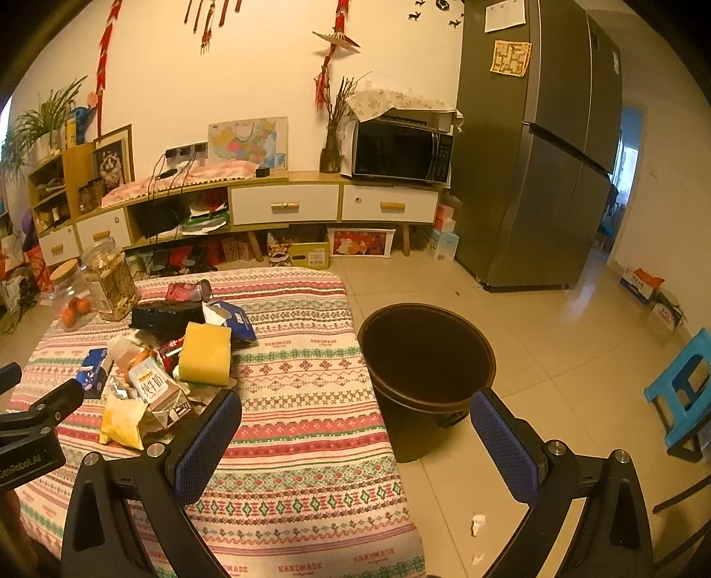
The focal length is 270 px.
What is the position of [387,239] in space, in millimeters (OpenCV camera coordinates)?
(148, -360, 1317)

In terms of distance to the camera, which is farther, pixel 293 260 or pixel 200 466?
pixel 293 260

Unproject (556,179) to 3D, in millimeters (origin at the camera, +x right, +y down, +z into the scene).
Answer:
(883, -589, 868)

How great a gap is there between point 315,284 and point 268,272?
0.109 meters

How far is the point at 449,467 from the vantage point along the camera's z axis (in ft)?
1.783

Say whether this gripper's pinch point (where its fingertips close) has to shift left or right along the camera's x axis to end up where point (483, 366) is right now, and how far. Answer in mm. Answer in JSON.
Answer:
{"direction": "right", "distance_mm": 234}

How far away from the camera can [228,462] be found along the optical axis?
24.2 cm

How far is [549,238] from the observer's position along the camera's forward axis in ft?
3.497

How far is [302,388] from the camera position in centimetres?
33.8

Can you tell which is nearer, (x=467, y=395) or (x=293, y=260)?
(x=467, y=395)

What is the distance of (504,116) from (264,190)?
3.589 ft

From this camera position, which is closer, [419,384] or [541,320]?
[419,384]

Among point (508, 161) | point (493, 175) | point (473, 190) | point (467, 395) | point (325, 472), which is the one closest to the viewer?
point (325, 472)

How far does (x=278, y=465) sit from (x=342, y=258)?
45.35 inches

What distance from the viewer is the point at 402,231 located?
132.6cm

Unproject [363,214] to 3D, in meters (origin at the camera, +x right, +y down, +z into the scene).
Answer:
(0.029, -0.444, 1.180)

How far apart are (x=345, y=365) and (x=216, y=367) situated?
18.1cm

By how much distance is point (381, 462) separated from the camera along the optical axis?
270 mm

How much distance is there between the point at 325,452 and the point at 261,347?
0.617ft

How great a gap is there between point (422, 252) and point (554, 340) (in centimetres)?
83.7

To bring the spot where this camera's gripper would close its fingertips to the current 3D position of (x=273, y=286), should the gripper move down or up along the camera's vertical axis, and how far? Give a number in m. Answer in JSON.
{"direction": "up", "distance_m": 0.086}

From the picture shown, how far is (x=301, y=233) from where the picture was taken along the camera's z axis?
1239 millimetres

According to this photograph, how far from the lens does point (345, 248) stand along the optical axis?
131.3 centimetres

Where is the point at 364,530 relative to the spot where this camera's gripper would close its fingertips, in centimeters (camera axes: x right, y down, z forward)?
(0.6, 17.4, 7.5)

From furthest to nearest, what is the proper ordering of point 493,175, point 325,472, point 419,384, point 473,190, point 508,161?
point 473,190, point 493,175, point 508,161, point 419,384, point 325,472

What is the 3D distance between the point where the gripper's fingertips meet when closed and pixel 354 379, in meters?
0.242

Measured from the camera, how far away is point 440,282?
4.002 feet
